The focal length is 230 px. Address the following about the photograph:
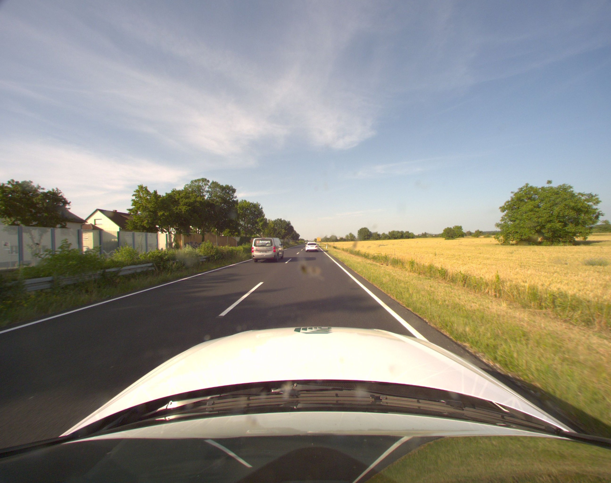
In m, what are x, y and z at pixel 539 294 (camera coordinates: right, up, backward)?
(7.34, -1.71, -7.29)

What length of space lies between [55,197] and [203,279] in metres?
21.6

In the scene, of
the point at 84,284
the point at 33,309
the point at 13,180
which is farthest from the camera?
the point at 13,180

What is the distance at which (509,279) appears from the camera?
902 cm

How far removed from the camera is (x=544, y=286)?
24.3ft

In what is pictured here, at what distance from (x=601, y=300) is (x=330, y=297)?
6.68 metres

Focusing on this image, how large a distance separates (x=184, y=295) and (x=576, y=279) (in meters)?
14.1

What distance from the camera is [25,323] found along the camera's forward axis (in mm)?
4556

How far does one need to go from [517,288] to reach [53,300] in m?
13.7

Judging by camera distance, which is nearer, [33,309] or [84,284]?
[33,309]

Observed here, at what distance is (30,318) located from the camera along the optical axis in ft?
16.3

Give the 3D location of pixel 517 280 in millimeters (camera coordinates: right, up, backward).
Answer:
(8027, -1525, -8833)

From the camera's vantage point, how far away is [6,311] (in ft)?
15.7

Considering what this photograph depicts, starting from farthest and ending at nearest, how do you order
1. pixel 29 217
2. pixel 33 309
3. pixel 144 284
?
pixel 29 217 > pixel 144 284 > pixel 33 309

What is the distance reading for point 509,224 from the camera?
3850cm

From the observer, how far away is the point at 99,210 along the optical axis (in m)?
48.8

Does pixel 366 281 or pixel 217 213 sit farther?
pixel 217 213

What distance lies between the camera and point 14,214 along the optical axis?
19428 mm

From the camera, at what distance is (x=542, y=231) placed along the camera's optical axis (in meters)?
35.3

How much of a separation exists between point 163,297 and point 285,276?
188 inches

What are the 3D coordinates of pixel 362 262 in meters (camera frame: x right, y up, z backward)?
(3.75, -1.57, -16.19)

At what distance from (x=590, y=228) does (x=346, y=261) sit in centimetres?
4054

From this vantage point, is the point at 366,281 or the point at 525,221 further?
the point at 525,221
